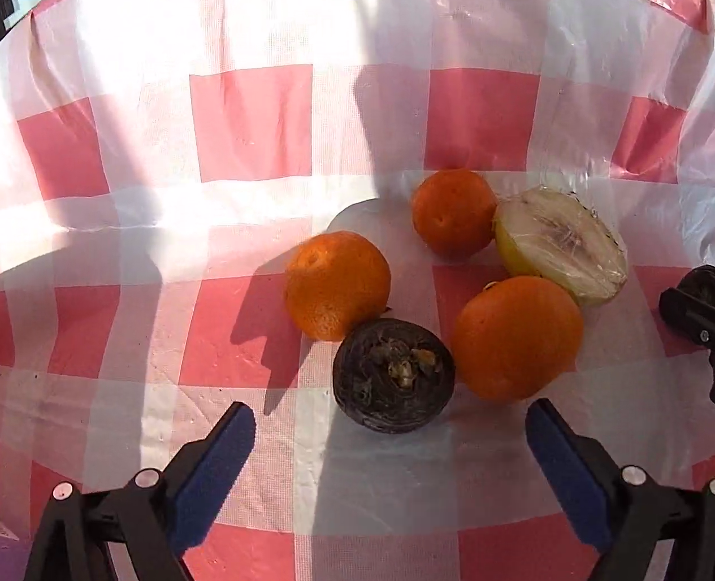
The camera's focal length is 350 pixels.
Q: How far from the dark wrinkled fruit @ (392, 373) is the surface at (528, 236)? Round it.
A: Approximately 3 inches.
Q: Now find how far the surface at (416, 234) is from the wrapped cut half fruit @ (560, 246). Round it.
A: Approximately 3 inches.
Q: Which is closer: the wrapped cut half fruit @ (560, 246), the surface at (416, 234)?
A: The wrapped cut half fruit @ (560, 246).
Q: Need depth of the surface at (524, 396) from the camera. Round it.
A: Approximately 4 inches.
Q: Give the depth of the dark wrinkled fruit @ (392, 373) relative to the camera. Round it.
A: Approximately 4 inches.
Q: What distance separates the surface at (343, 341) from the surface at (154, 92)? Round it.
A: Approximately 5 inches.
